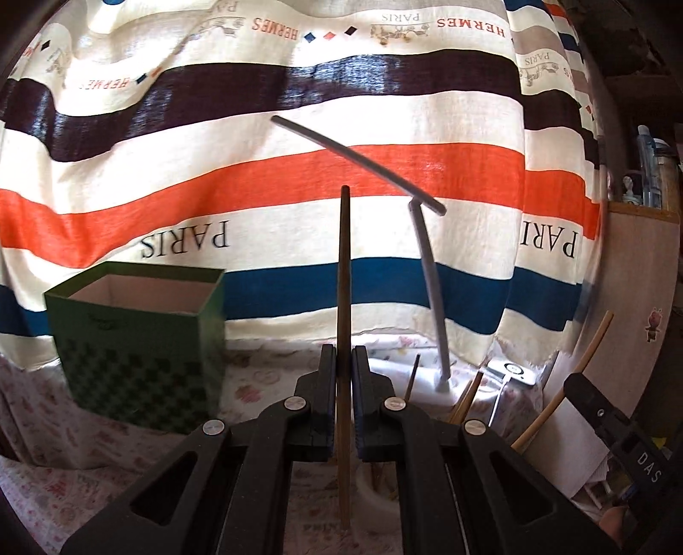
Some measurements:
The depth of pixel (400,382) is 31.1 cm.
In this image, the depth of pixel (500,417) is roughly 33.6 cm.
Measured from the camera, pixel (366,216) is 30.6 cm away.
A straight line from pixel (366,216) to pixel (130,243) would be 29.5 cm long.
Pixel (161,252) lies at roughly 27.5 cm from the camera.
